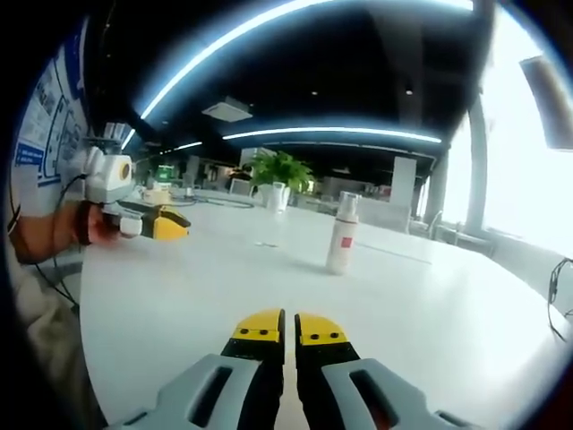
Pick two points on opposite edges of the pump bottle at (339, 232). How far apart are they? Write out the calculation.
Physical span ~ 3.4 cm
Edge pixels: (332, 231), (354, 236)
Span in pixels = sqrt((354 - 332)**2 + (236 - 231)**2) = 23 px
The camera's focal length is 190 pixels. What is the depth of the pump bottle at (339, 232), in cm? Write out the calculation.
Distance from the camera = focal length * physical span / span in pixels = 190 * 3.4 / 23 = 28.1 cm
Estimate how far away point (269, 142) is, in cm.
499.1
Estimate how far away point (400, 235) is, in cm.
87.5
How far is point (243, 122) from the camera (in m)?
3.985
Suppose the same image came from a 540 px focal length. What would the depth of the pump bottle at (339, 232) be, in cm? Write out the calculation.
Distance from the camera = focal length * physical span / span in pixels = 540 * 3.4 / 23 = 79.8 cm
